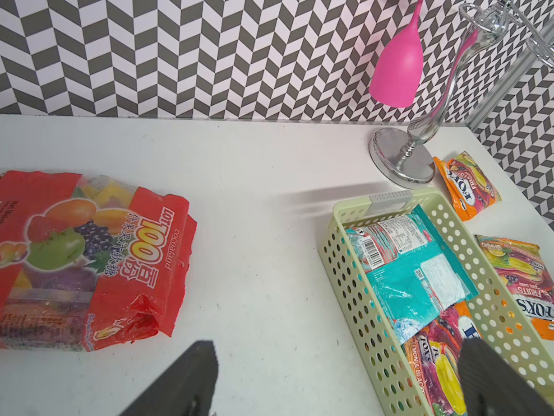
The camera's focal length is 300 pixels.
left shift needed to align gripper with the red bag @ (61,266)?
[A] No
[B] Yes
B

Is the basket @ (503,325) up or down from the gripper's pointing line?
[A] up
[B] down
B

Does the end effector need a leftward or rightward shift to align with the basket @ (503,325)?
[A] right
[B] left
A

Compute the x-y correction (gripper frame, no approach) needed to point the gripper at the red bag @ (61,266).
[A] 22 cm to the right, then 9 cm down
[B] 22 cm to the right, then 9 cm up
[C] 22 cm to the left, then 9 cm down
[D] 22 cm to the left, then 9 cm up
C

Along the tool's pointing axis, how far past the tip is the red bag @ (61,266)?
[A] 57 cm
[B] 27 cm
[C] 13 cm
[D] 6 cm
C

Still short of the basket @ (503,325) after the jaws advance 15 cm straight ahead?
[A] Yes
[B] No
A

